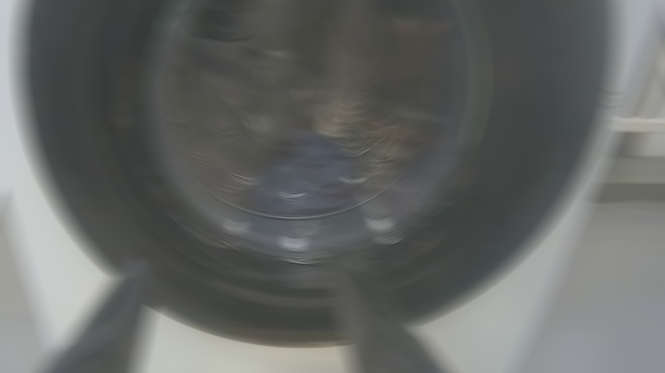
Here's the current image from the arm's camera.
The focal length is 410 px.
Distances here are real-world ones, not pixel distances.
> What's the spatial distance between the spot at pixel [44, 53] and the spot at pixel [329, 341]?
38.2 cm.
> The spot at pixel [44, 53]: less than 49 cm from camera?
Yep.
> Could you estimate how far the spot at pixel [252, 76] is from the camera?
39.2 cm.
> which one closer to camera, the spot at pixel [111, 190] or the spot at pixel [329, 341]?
The spot at pixel [111, 190].
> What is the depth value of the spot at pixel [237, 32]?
36.6 cm.
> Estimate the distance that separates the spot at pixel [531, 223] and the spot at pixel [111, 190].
39.5 cm.
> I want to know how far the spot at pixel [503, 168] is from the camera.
41.5 cm.
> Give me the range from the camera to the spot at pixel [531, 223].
43.0 cm.
